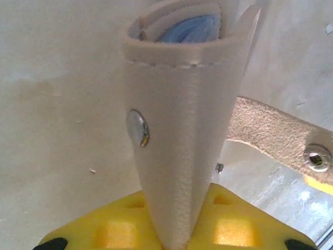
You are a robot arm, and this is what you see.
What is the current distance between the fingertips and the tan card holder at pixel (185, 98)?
Approximately 5.2 cm.

